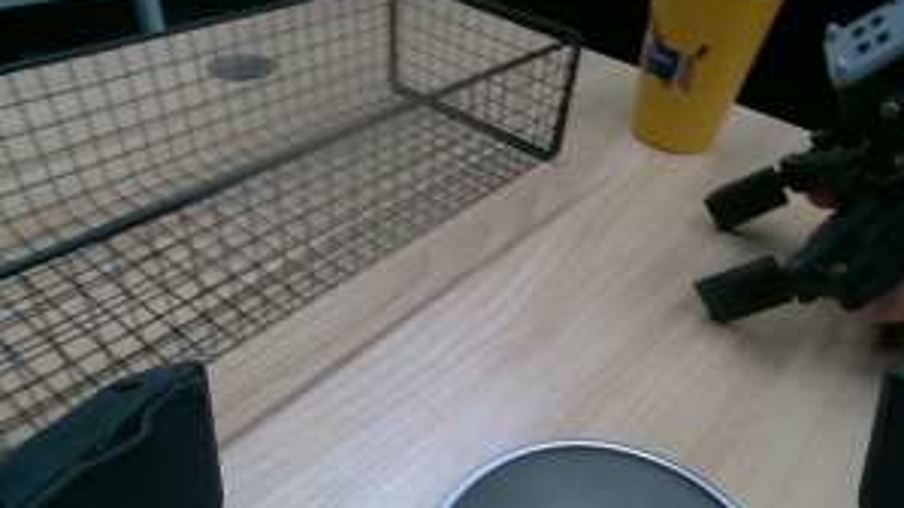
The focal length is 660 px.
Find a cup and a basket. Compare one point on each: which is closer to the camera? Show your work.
Cup: pixel (708, 22), depth ≈ 38.4 cm
Basket: pixel (104, 201), depth ≈ 34.6 cm
Depths: 34.6 < 38.4
Closer to the camera: basket
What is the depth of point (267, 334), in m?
0.29
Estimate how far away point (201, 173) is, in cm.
37.0
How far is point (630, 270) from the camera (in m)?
0.35
